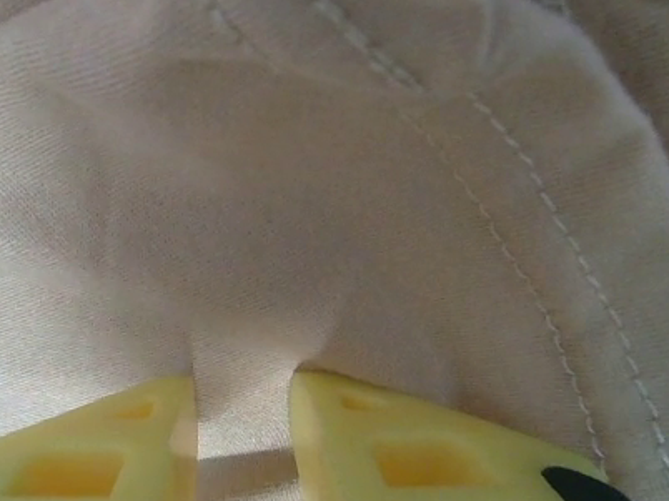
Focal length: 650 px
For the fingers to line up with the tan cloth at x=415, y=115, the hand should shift 0.019 m right.
